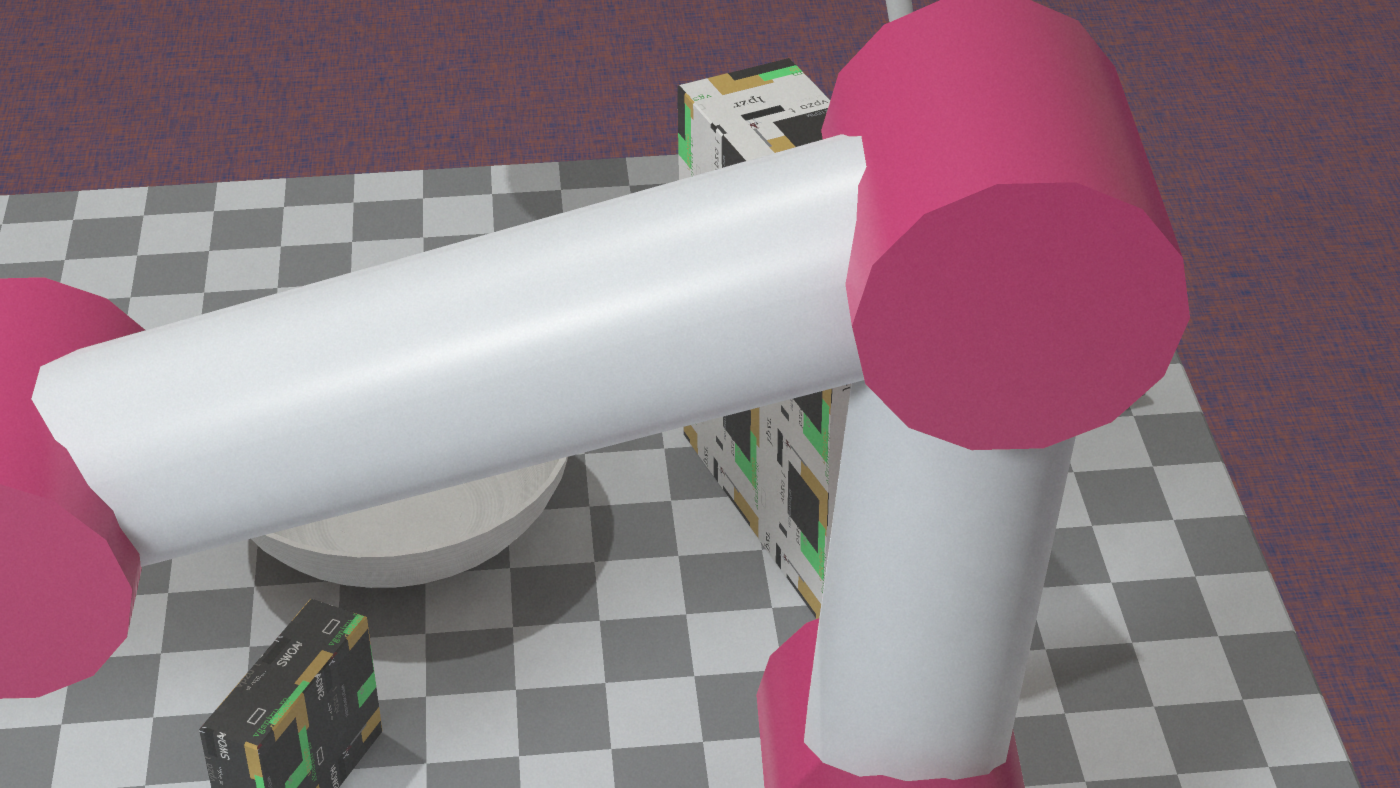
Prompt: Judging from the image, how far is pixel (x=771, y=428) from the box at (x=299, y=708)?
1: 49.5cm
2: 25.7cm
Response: 2

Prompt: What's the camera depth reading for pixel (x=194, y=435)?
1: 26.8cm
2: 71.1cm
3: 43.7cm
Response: 2

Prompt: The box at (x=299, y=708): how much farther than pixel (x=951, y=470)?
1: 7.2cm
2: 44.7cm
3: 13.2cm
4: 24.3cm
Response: 4

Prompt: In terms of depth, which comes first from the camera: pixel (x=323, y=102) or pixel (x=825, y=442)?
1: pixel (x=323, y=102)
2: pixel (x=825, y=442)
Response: 2

